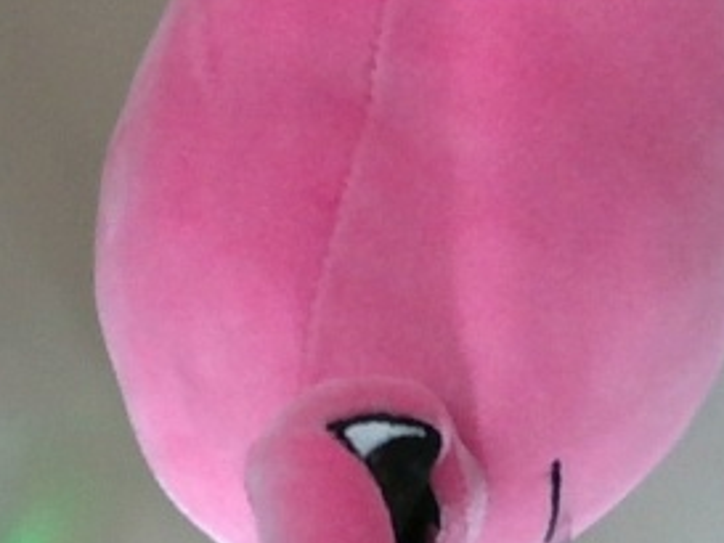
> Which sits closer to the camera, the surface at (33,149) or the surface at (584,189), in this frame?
the surface at (584,189)
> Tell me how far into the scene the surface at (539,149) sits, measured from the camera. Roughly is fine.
approximately 16 centimetres
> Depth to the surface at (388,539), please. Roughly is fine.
approximately 13 centimetres
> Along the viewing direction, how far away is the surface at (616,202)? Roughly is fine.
approximately 16 centimetres
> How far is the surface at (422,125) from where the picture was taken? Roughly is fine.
approximately 16 centimetres
